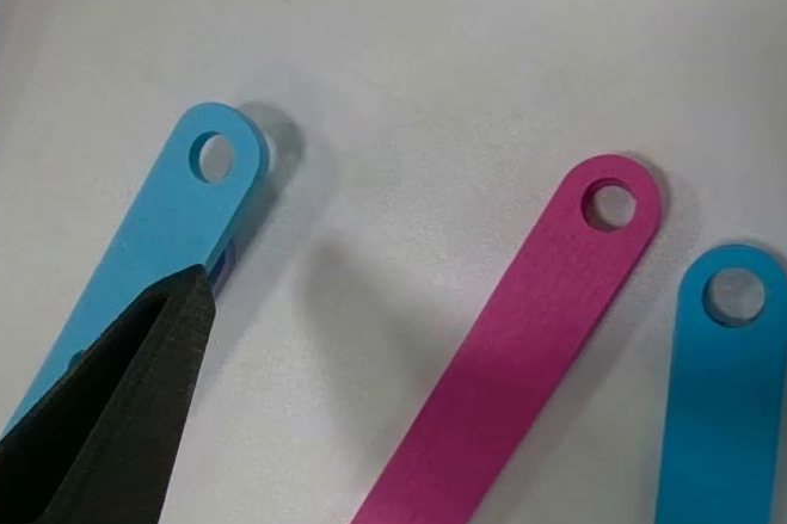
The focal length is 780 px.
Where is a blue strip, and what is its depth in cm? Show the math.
Pixel: (727, 357)
Edge pixels: (660, 484), (770, 496)
Size in pixels = sqrt((770 - 660)^2 + (496 - 484)^2) = 111 px
Physical size ≈ 1.7 cm
Depth = focal length * physical size / size in pixels = 780 * 1.7 / 111 = 11.9 cm
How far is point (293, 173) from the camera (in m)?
0.153
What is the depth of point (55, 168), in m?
0.168
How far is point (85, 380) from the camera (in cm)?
9.9
